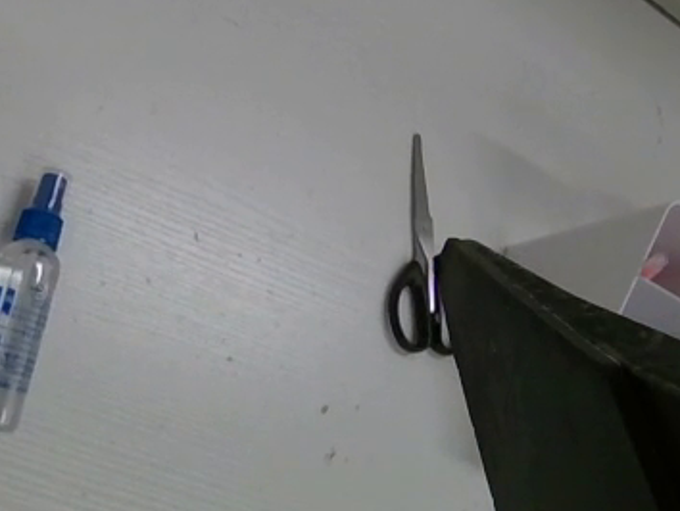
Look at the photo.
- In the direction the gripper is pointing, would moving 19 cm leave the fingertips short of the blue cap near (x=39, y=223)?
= No.
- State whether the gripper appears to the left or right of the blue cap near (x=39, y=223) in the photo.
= right
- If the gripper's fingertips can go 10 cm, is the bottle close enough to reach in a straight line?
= No.
